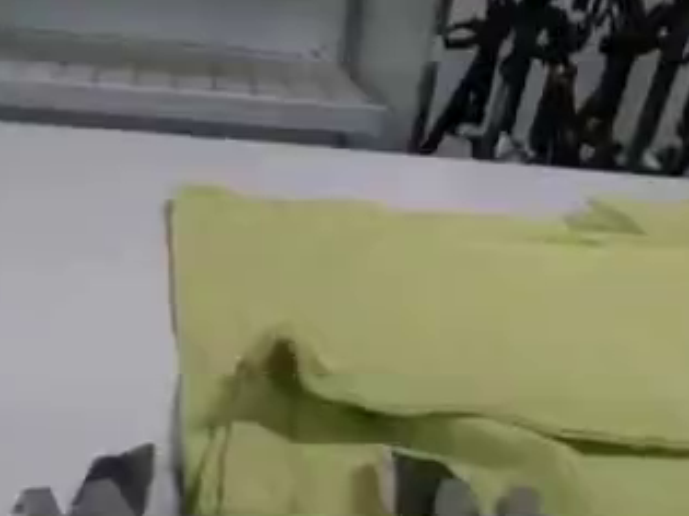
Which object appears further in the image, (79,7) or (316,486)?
(79,7)

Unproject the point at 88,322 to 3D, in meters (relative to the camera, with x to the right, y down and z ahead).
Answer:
(-0.110, 0.027, 0.295)

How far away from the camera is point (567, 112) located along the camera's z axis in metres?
1.14

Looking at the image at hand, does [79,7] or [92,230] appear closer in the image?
[92,230]

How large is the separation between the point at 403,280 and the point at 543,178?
0.28m

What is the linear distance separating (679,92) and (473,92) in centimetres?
39.4

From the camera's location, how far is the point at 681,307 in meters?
0.41

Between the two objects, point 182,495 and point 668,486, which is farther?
point 668,486

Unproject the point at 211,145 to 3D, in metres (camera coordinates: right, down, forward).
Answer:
(-0.107, -0.088, 0.566)

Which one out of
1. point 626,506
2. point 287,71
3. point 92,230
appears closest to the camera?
point 626,506

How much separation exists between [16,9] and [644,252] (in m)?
1.19

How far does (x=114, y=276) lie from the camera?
337 mm

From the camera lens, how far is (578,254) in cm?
46.3

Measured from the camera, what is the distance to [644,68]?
4.363 feet

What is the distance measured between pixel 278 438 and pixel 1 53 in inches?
41.09

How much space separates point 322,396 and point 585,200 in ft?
1.20

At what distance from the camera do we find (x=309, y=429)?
255mm

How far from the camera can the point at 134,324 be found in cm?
30.0

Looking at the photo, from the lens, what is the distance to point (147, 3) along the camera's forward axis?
51.47 inches

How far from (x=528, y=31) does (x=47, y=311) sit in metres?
1.05

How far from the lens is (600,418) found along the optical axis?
29.3cm

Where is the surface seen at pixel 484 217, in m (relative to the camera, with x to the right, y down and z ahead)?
(0.089, -0.026, 0.497)

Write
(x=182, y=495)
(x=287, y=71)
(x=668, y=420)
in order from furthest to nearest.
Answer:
1. (x=287, y=71)
2. (x=668, y=420)
3. (x=182, y=495)
